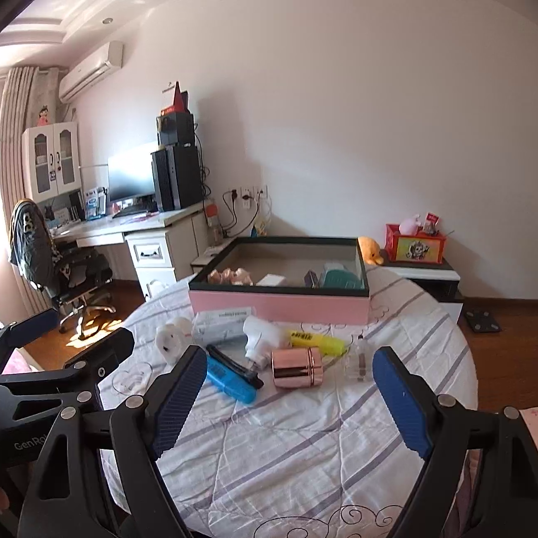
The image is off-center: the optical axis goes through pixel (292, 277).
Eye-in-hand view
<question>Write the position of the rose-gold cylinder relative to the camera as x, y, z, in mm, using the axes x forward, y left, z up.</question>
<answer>(249, -10, -85)</answer>
